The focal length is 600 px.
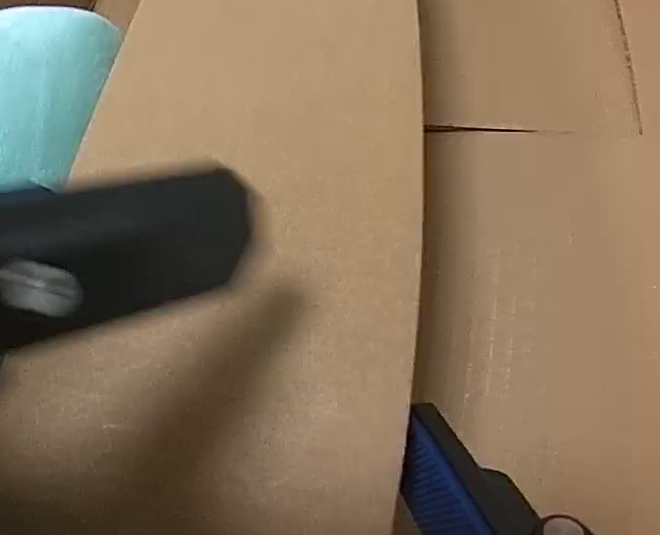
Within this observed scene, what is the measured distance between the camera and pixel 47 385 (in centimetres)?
11.4

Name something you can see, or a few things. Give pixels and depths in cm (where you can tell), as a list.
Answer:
- plush toy [8,94]: 15.0 cm
- long cardboard board [256,203]

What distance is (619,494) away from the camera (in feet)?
0.529

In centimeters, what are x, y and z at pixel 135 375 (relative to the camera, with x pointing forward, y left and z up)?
(12.0, 4.1, -2.3)

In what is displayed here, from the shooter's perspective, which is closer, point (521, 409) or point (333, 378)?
point (333, 378)

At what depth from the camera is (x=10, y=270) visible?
67mm

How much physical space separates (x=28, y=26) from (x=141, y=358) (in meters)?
0.114

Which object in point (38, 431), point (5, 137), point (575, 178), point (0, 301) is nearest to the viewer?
point (0, 301)

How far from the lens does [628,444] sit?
167 millimetres

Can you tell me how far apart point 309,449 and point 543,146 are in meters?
0.147

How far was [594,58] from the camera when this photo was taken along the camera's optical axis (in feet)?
0.714

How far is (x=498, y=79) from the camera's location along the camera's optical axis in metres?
0.221

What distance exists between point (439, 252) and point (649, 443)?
97mm

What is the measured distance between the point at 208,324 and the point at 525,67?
0.559ft

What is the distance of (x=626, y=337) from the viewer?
0.179 m

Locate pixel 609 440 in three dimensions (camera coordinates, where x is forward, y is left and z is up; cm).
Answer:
(16.8, -9.1, -5.4)

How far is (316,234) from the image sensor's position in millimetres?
136

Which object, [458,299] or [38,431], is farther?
[458,299]
